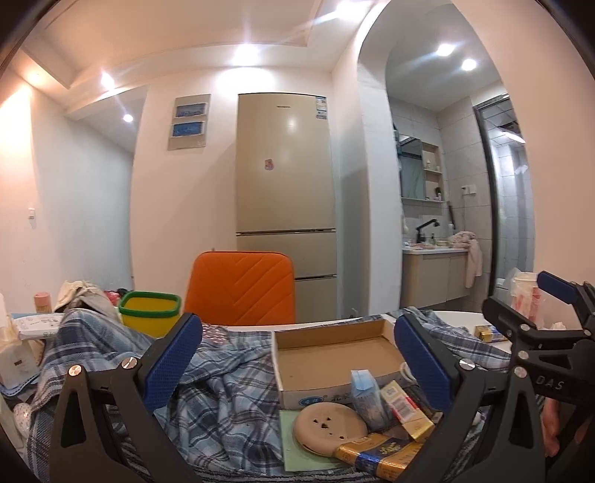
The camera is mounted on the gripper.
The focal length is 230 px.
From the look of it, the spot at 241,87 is 5.0ft from the camera.
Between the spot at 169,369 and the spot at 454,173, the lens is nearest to the spot at 169,369.
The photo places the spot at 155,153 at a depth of 4.8ft.
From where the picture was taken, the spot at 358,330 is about 1.4ft away.
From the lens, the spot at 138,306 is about 1.3ft away.
